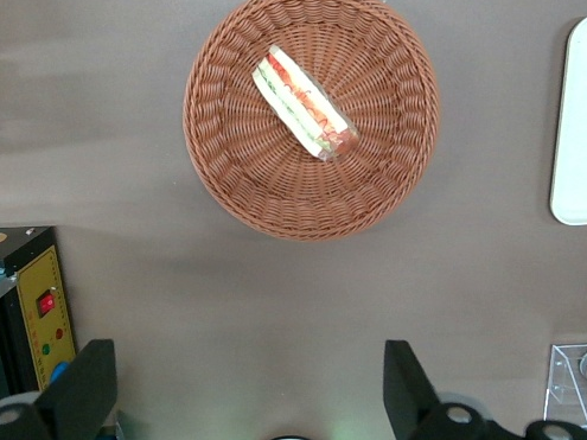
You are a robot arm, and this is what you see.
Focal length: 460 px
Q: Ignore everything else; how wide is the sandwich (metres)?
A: I'd estimate 0.052m.
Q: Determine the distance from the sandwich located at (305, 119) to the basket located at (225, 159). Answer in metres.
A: Around 0.144m.
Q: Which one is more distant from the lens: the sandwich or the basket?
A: The basket.
